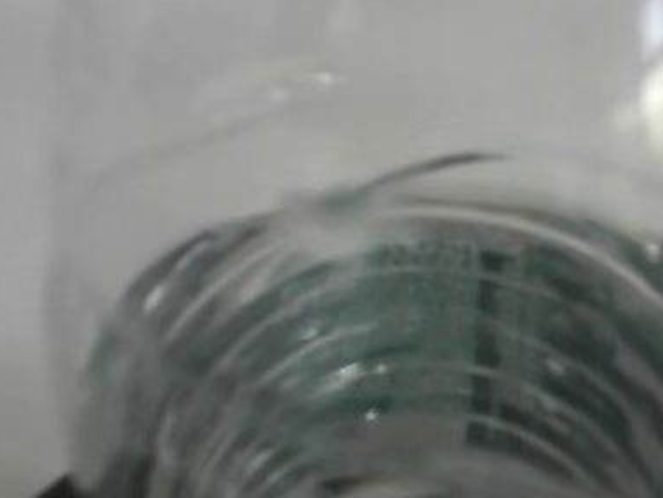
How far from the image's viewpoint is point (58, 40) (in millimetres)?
314

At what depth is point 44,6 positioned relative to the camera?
33.5cm

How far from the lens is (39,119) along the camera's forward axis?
0.27m

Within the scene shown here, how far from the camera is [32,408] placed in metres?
0.18

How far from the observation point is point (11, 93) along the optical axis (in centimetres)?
28.3

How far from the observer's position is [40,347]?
0.20 metres

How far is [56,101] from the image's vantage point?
0.893 ft

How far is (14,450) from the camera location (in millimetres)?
177

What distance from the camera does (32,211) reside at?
0.23 metres
